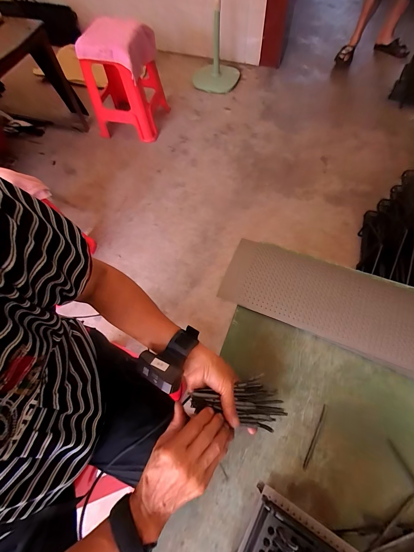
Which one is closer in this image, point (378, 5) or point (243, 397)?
point (243, 397)

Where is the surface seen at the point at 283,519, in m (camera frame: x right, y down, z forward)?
(0.091, 0.292, 0.309)

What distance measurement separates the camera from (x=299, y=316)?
0.467m

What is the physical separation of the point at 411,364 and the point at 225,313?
28.89 inches

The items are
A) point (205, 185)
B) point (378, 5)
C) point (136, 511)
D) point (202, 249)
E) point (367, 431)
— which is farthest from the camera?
point (378, 5)

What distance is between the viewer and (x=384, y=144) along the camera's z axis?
1.461 meters

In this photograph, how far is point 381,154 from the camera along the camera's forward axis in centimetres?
144.0

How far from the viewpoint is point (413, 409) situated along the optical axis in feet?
1.336

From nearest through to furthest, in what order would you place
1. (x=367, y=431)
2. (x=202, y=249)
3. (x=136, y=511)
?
(x=136, y=511) < (x=367, y=431) < (x=202, y=249)

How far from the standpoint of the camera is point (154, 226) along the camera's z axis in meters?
1.258

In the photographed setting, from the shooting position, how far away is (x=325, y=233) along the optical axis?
48.93 inches

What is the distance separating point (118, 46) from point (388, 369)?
1518 millimetres

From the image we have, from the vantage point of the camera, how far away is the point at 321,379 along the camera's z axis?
0.435 metres

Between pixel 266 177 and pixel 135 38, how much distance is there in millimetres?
897

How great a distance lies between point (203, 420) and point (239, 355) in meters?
0.141

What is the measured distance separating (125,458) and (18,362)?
0.958 feet

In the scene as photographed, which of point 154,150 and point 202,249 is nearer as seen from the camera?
point 202,249

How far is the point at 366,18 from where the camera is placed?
6.138 ft

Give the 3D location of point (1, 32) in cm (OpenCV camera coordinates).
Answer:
(-93.7, -111.1, 117.5)

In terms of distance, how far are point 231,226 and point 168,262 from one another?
0.354 metres

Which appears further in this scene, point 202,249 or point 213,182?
point 213,182

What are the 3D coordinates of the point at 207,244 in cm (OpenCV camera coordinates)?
(0.2, -15.1, 122.7)

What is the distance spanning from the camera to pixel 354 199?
1287 millimetres
